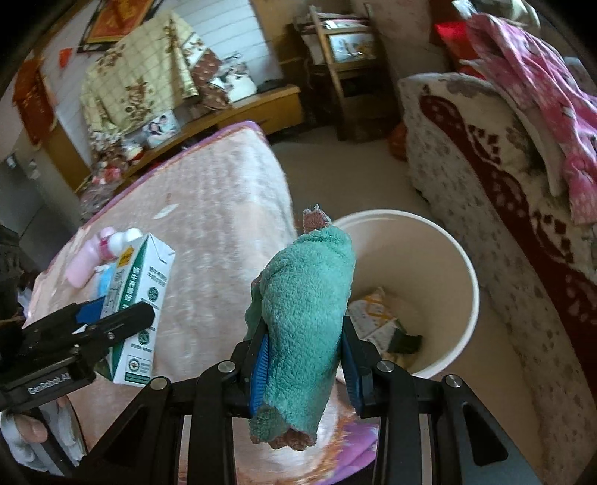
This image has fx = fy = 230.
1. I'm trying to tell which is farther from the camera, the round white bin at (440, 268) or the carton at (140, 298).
That would be the round white bin.
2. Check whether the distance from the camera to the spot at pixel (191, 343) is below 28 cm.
yes
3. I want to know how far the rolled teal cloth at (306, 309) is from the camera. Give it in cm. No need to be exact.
I'd say 10 cm.
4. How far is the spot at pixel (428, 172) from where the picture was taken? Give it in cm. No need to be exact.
I'd estimate 67 cm.
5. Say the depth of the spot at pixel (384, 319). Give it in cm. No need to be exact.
That's 46 cm.
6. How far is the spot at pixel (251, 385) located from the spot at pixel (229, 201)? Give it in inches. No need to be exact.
Around 13 in.
